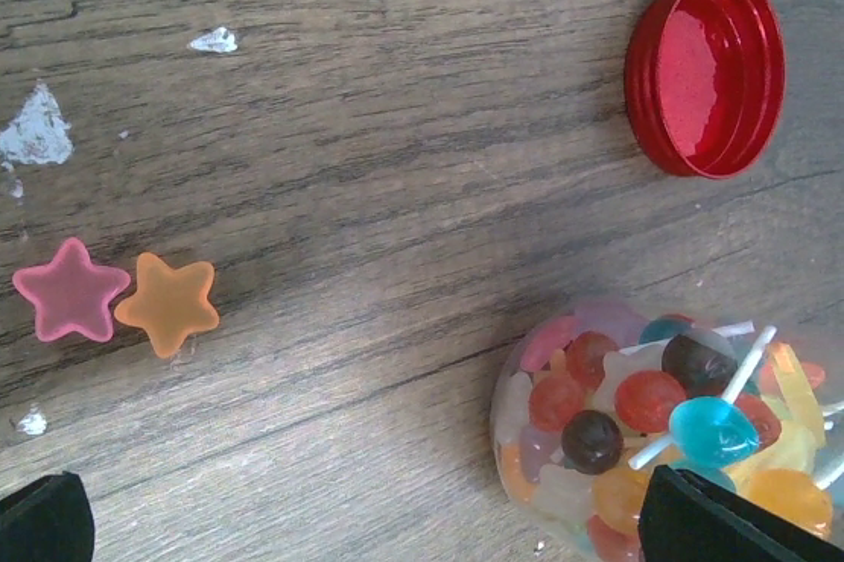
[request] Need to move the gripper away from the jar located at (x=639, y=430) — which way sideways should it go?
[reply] left
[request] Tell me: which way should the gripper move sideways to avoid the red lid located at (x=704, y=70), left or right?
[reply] left
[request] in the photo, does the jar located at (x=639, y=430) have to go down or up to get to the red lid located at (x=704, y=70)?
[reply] up
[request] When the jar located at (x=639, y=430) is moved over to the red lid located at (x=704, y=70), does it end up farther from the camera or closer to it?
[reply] farther
